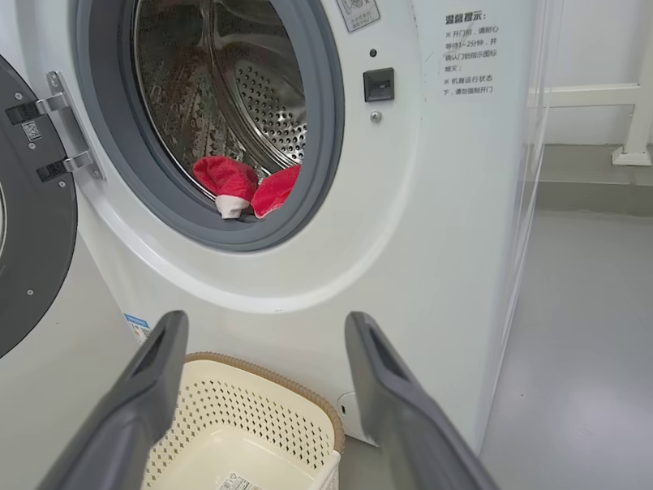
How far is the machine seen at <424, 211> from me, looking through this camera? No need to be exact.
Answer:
~332 mm
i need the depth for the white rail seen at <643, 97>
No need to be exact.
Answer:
~956 mm
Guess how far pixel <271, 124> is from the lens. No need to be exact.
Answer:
~727 mm
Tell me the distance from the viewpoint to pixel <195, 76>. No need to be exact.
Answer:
~641 mm
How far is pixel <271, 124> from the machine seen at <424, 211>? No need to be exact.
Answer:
~473 mm
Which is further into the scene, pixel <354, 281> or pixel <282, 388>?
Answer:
Pixel <282, 388>
